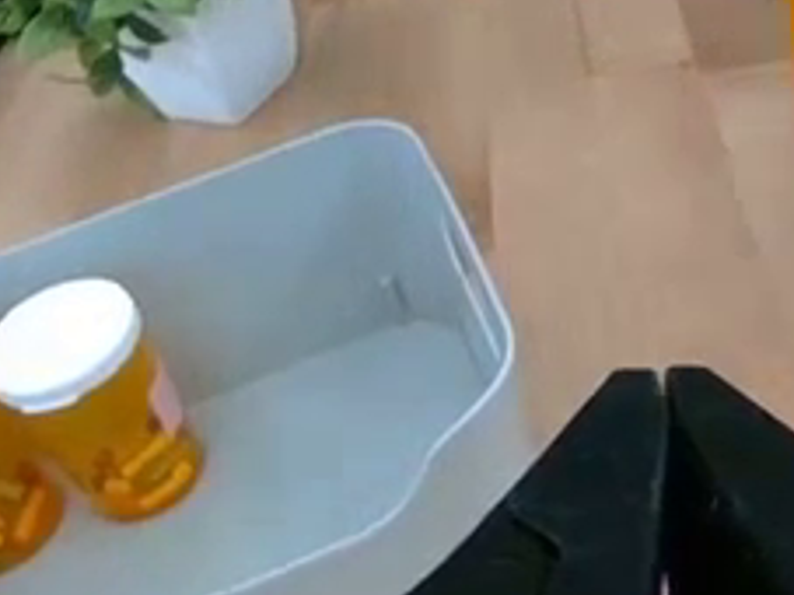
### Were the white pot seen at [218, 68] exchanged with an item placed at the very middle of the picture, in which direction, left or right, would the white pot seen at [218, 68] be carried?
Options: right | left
right

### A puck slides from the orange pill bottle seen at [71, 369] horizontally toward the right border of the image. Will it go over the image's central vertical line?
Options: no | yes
yes

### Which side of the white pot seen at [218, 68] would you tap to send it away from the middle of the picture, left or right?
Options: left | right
right

